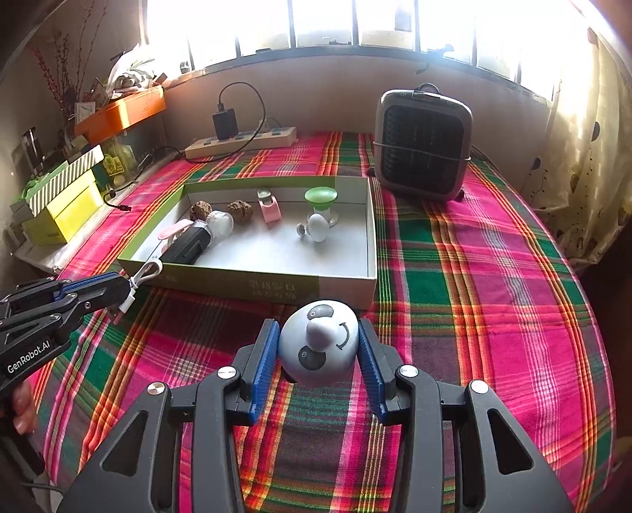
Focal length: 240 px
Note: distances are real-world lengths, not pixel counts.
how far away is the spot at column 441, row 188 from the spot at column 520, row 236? approx. 12.8 cm
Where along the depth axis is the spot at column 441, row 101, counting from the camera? approx. 19.6 cm
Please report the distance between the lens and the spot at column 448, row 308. approx. 17.2 cm
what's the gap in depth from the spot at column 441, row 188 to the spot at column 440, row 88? approx. 12.9 cm
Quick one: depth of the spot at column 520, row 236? approx. 22.9 cm
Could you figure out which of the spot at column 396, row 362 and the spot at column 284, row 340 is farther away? the spot at column 284, row 340
